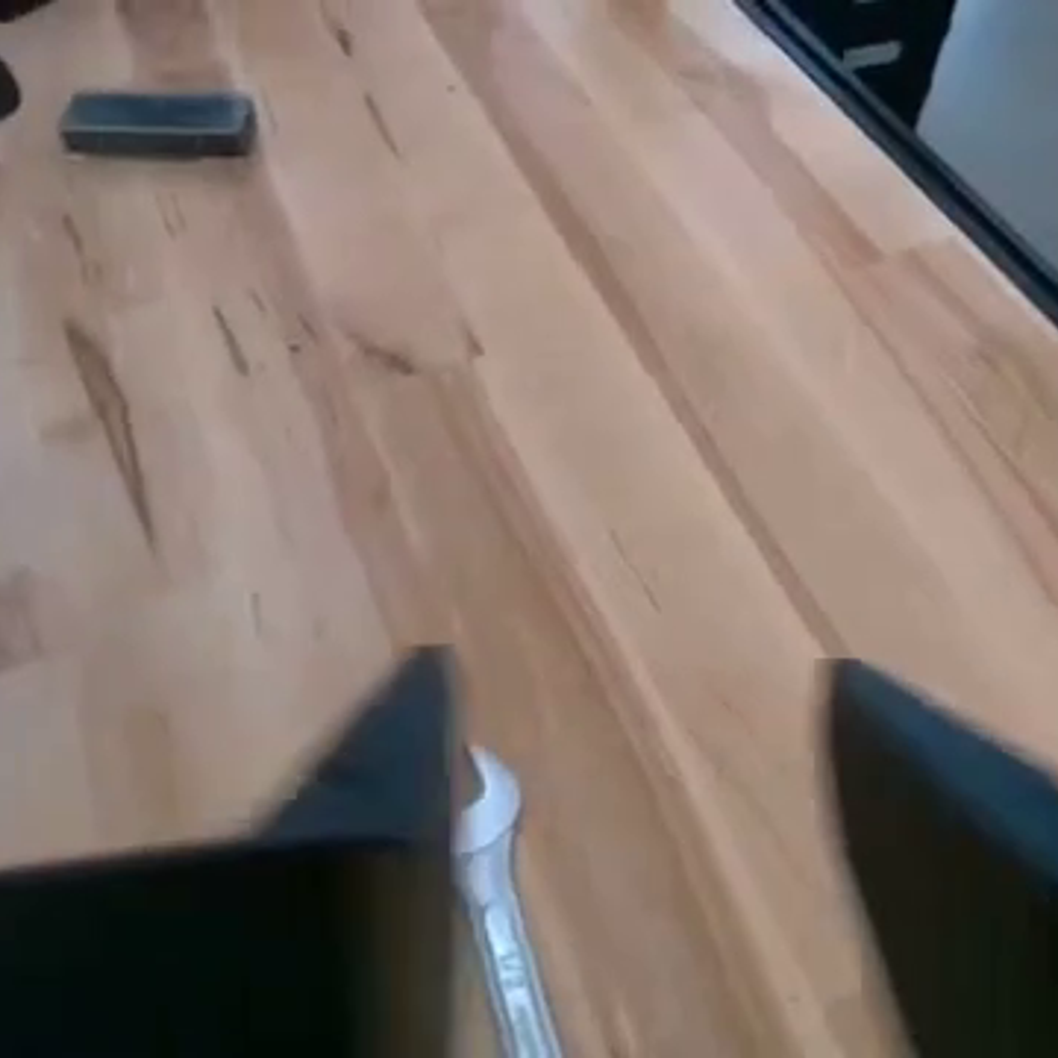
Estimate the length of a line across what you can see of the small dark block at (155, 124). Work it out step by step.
Physical size: about 7.0 cm
Edge pixels: (60, 124), (257, 124)
Size in the image = 257 - 60 = 197 px
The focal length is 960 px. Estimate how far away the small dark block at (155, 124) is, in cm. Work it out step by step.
Distance from the camera = focal length * physical size / size in the image = 960 * 7.0 / 197 = 34.1 cm
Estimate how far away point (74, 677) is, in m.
0.233
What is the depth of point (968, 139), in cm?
173.5
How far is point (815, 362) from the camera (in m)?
0.308
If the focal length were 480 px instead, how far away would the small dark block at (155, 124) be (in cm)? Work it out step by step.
Distance from the camera = focal length * physical size / size in the image = 480 * 7.0 / 197 = 17.1 cm
